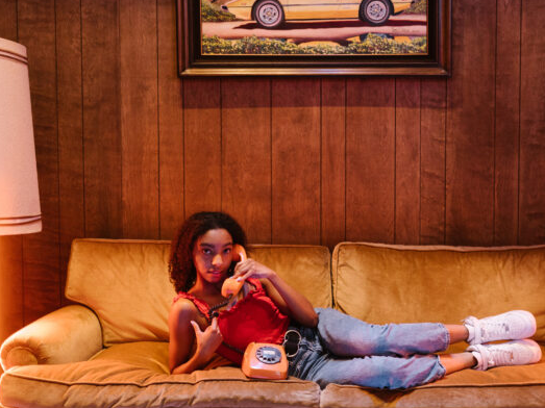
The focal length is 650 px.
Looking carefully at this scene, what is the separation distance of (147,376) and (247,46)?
5.33ft

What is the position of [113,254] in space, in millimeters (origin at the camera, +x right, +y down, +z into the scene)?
(-682, 220, 2857)

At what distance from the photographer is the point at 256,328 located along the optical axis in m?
2.33

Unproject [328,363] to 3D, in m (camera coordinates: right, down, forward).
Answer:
(0.20, 0.56, 2.25)

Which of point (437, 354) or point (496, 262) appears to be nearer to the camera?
point (437, 354)

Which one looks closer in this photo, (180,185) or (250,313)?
(250,313)

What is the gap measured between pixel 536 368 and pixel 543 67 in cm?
154

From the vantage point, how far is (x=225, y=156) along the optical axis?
313cm

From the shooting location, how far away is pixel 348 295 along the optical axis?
2724 mm

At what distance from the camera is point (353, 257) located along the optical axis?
2.79 metres

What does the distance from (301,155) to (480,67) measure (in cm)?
95

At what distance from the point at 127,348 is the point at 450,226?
62.0 inches

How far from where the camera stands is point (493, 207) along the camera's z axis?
9.98 ft

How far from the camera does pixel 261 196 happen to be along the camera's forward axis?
313 centimetres

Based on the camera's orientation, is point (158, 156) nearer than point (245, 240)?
No

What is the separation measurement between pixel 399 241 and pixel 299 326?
0.90 meters

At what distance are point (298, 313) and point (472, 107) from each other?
1399 millimetres

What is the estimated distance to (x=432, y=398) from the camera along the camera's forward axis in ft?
6.59

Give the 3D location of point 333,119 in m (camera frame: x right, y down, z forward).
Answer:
(0.30, -0.41, 3.09)

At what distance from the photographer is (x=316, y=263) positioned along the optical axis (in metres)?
2.80

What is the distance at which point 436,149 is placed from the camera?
3.06 metres
